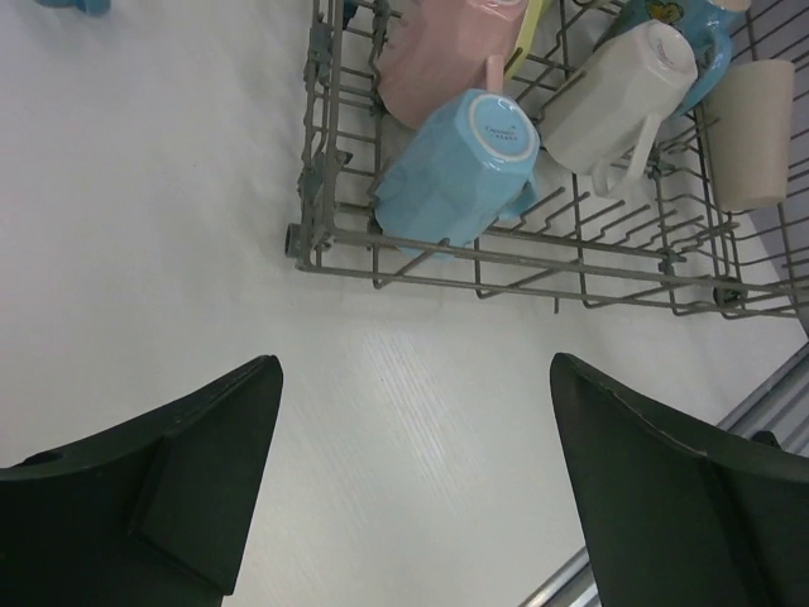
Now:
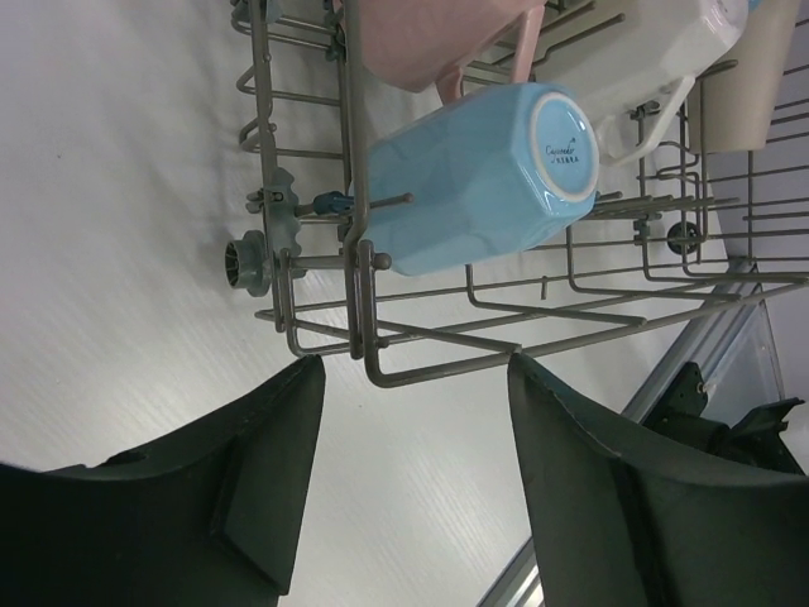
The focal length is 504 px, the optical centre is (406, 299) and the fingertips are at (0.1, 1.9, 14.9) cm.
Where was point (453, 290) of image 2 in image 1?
[462, 284]
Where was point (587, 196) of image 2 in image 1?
[524, 159]
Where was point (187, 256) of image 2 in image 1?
[261, 239]
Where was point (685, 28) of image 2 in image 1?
[635, 76]
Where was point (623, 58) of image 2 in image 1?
[596, 106]
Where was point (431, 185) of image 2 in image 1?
[412, 165]
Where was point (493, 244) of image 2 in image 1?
[456, 202]
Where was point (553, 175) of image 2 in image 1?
[492, 144]
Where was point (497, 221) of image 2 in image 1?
[455, 180]
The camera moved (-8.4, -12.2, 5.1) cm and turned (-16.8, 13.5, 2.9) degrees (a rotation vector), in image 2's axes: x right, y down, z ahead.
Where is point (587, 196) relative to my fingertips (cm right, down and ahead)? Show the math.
Match in image 1: (524, 159)
Lens distortion: small
With the camera's turn undone = (524, 159) rotated by (16.8, -13.5, -2.9) degrees = (398, -17)
Parallax in y = -17 - 196 = -213 px
Pixels from centre = -17 - 299 = -316 px
Depth = (focal length × move down - pixels from centre × move ahead) / parallax = (504 × (-12.2) - (-316) × 5.1) / (-213) = (-6148.8 - (-1611.6)) / (-213) = -4537.2 / (-213) = 21.3 cm
Right of the camera = (x - centre x) × depth / focal length = (587 - 406) × 21.3 / 504 = 7.6 cm
Down from the camera = (y - centre y) × depth / focal length = (196 - 299) × 21.3 / 504 = -4.4 cm
From the fingertips = (right, down, depth) - fingertips = (7.6, -4.4, 21.3) - (0.1, 1.9, 14.9) = (7.5, -6.3, 6.4) cm
Would the fingertips close on that exact spot? no
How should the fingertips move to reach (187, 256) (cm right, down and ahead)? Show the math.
Match in image 1: (261, 239)
Lens distortion: small
With the camera's turn undone = (261, 239) rotated by (16.8, -13.5, -2.9) degrees = (92, 75)
Parallax in y = 75 - 256 = -181 px
Pixels from centre = 75 - 299 = -224 px
Depth = (focal length × move down - pixels from centre × move ahead) / parallax = (504 × (-12.2) - (-224) × 5.1) / (-181) = (-6148.8 - (-1142.4)) / (-181) = -5006.4 / (-181) = 27.7 cm
Right of the camera = (x - centre x) × depth / focal length = (187 - 406) × 27.7 / 504 = -12.0 cm
Down from the camera = (y - centre y) × depth / focal length = (256 - 299) × 27.7 / 504 = -2.4 cm
From the fingertips = (right, down, depth) - fingertips = (-12.0, -2.4, 27.7) - (0.1, 1.9, 14.9) = (-12.1, -4.3, 12.8) cm
Would the fingertips close on that exact spot? no
